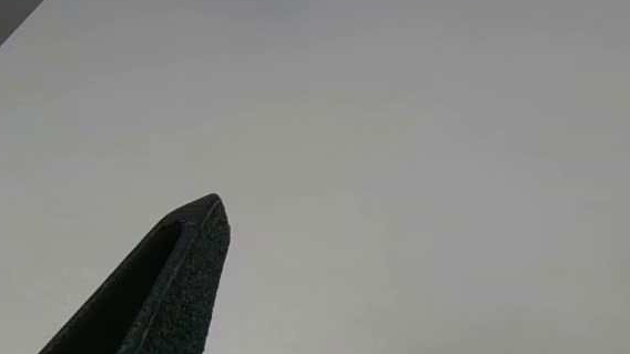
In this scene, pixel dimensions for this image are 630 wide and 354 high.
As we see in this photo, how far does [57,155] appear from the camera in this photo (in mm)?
365

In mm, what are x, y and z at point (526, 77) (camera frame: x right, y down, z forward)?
(108, -52, 359)

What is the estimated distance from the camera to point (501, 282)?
25.8 centimetres

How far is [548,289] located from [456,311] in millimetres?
36

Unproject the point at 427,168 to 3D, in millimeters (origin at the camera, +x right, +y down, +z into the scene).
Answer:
(51, -4, 316)

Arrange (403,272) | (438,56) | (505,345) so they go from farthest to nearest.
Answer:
(438,56) → (403,272) → (505,345)

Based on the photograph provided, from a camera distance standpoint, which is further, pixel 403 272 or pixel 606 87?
pixel 606 87

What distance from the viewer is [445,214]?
0.958 ft

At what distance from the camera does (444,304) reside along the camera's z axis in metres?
0.256

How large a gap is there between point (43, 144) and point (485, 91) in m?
0.213

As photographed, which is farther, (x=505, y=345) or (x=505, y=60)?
(x=505, y=60)

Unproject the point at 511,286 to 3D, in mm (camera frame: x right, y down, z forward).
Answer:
(73, 41, 256)

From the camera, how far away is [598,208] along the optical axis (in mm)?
279

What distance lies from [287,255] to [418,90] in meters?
0.123

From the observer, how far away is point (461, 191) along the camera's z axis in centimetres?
30.1

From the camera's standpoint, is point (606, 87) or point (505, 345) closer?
point (505, 345)

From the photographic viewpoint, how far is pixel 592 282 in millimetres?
250

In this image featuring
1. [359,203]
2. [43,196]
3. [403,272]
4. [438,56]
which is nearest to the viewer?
[403,272]

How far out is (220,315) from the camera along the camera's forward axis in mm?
271

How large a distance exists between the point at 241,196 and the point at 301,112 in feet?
0.209

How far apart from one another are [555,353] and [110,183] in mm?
211

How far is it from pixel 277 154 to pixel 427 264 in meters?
0.100

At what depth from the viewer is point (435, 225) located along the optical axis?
287 mm
